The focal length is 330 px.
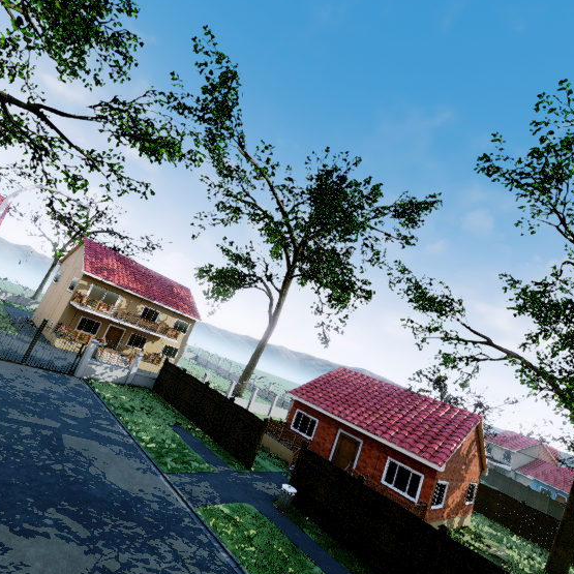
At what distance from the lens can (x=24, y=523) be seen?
300 inches

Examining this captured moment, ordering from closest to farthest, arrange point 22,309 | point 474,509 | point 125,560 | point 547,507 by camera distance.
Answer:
point 125,560, point 474,509, point 22,309, point 547,507

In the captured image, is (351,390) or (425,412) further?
(351,390)

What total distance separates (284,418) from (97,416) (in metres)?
23.6

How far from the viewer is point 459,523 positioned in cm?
2176

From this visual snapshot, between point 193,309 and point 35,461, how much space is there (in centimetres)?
2870

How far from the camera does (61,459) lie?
428 inches

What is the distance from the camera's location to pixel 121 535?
862 centimetres

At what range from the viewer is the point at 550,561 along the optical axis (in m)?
19.9

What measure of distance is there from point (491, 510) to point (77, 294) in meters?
39.9

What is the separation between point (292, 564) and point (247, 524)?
6.45ft

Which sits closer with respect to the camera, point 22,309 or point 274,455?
point 274,455

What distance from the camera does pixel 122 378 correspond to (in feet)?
75.7

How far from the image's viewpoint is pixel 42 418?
13.2 m

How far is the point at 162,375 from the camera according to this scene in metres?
24.6

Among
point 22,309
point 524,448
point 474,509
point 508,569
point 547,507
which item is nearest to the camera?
point 508,569

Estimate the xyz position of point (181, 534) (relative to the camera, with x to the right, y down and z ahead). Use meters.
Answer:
(-3.16, 7.37, 9.74)

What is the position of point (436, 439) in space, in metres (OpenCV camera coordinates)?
(8.28, 8.47, 18.83)

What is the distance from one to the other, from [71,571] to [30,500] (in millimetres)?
2679

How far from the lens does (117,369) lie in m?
22.7

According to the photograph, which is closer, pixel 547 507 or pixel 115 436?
pixel 115 436

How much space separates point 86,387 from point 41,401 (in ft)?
16.4

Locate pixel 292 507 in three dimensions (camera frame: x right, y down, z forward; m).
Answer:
(0.19, 9.61, 14.47)
